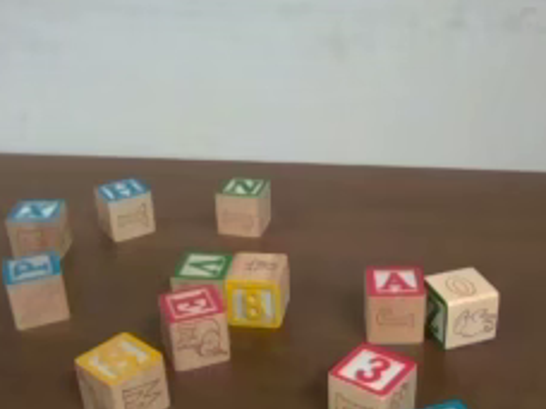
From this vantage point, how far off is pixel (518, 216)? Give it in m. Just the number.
0.544
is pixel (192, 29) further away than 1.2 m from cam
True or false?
false
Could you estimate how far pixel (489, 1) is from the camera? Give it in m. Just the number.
0.562
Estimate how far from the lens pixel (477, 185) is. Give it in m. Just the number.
0.593
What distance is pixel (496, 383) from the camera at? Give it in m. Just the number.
0.379
